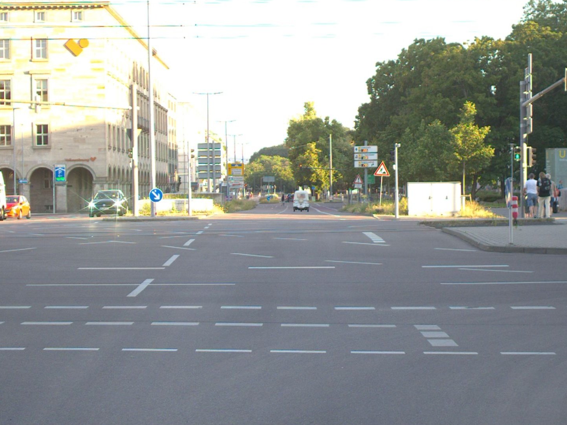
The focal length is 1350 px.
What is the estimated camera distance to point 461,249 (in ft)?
88.7

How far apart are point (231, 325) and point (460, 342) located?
2.64 m

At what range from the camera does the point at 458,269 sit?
22.3 meters

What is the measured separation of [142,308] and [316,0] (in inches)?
945

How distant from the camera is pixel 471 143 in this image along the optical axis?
72.3 metres

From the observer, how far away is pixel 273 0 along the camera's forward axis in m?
38.9

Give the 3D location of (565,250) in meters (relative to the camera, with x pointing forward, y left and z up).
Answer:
(25.27, -5.28, -0.71)

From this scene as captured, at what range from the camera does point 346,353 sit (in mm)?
12283

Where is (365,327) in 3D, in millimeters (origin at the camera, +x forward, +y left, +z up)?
(14576, -884, -1235)

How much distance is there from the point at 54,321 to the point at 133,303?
6.68 ft

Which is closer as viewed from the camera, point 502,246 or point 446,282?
point 446,282

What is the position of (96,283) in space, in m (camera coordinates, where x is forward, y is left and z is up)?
(19.88, 2.75, -1.04)

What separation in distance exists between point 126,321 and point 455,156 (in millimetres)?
60482

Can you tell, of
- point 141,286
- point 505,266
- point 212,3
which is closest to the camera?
point 141,286

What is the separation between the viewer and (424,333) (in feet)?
45.9

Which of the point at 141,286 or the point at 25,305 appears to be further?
the point at 141,286

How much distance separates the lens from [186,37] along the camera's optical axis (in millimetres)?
38635

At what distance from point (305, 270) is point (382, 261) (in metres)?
2.45

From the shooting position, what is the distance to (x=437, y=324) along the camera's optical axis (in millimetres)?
14871

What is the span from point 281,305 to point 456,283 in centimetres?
399

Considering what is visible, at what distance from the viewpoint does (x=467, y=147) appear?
7266 cm

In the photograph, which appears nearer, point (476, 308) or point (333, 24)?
point (476, 308)

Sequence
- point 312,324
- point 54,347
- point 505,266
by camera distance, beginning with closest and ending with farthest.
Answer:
point 54,347 → point 312,324 → point 505,266
